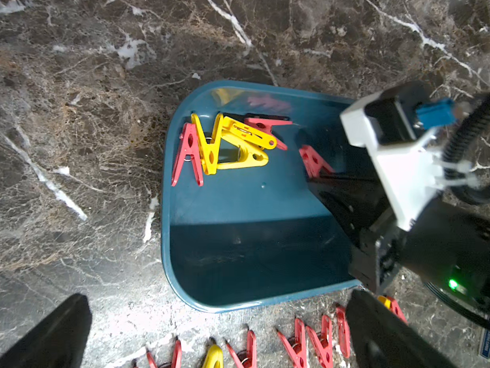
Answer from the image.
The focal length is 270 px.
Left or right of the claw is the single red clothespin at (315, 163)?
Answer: right
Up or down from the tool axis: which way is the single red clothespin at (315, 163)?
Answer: down
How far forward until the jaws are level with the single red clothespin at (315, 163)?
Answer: 193 mm
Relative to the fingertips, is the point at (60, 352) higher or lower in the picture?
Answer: lower
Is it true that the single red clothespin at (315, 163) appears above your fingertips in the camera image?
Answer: yes
